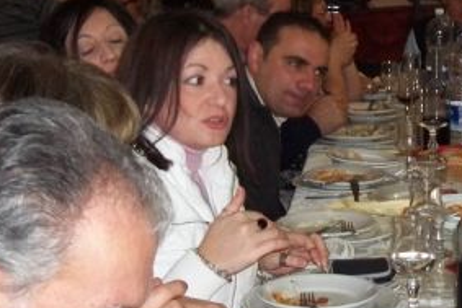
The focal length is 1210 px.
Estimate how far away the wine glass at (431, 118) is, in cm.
405.9
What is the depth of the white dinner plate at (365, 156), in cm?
398.2
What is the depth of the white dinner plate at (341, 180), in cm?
355.7
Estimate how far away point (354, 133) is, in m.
4.50
